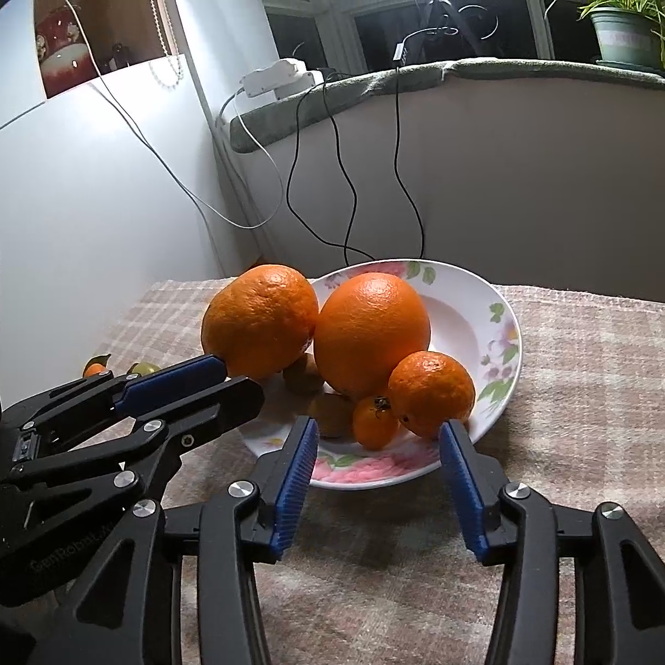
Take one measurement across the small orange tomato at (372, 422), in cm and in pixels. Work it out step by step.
True size ≈ 2.6 cm
Opposite edges: (360, 400), (385, 446)
Apparent size = √((385 − 360)² + (446 − 400)²) = 52 px
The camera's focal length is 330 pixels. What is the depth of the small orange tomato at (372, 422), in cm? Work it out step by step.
Depth = focal length × true size / apparent size = 330 × 2.6 / 52 = 16.5 cm
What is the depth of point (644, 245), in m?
0.397
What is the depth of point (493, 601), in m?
0.106
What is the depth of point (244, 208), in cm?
64.2
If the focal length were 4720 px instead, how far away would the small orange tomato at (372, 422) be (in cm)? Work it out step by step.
Depth = focal length × true size / apparent size = 4720 × 2.6 / 52 = 236.0 cm
